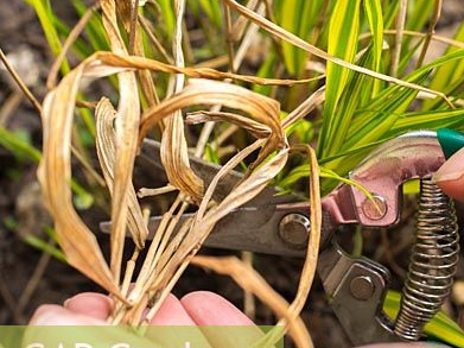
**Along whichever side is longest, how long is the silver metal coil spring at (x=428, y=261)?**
38 mm

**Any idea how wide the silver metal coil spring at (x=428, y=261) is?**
12 mm

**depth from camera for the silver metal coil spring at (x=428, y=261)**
359 mm

